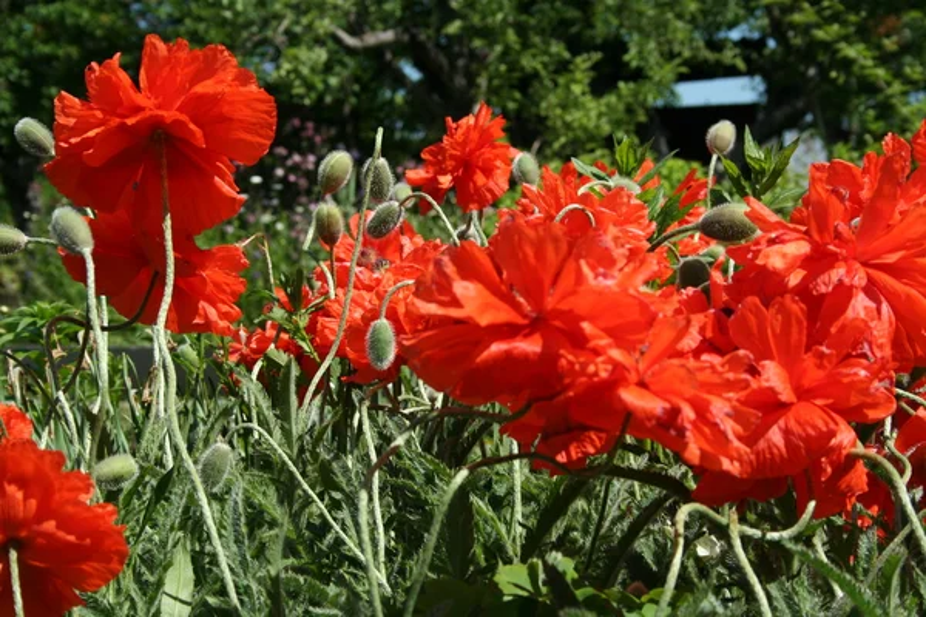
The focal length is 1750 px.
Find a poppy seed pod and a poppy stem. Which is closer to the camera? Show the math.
Poppy seed pod: at (727, 224), depth ≈ 100.0 cm
Poppy stem: at (172, 383), depth ≈ 88.4 cm
Compare the depths: 88.4 < 100.0
Closer to the camera: poppy stem
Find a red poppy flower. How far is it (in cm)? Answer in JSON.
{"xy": [523, 310], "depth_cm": 75.6}
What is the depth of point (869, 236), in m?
0.86
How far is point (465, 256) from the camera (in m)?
0.76
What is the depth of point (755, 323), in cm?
81.4
